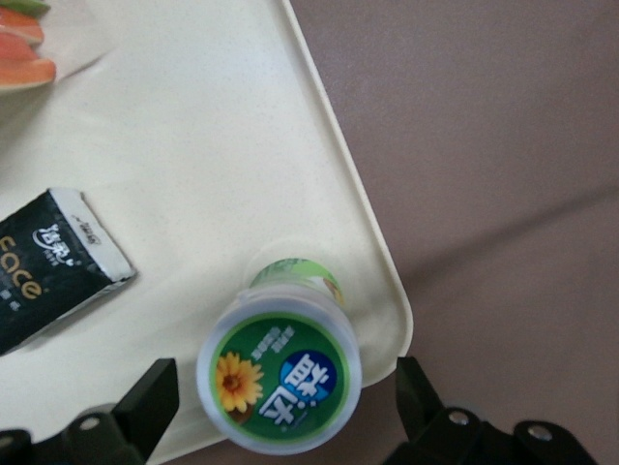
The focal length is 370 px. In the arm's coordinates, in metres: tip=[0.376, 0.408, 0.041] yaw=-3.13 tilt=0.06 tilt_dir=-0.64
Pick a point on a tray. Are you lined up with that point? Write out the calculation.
Tray: at (198, 139)
Going straight down, the gripper lands at: (290, 361)
Error right in the picture: about -0.051 m
Error up in the picture: about 0.099 m
Picture right, in the arm's axes = (cos(yaw), sin(yaw)) = (cos(-3.13), sin(-3.13)) = (-1.000, -0.012)
Picture up, in the arm's axes = (-sin(yaw), cos(yaw)) = (0.012, -1.000)
Move = error right * picture right + error up * picture up = -0.051 * (-1.000, -0.012) + 0.099 * (0.012, -1.000) = (0.052, -0.098) m
Goal = tip + move = (0.376, 0.408) + (0.052, -0.098) = (0.428, 0.310) m
Length of the move = sqrt(0.052^2 + (-0.098)^2) = 0.111 m
Lined up (within 0.02 m)? 0.111 >= 0.02, so no
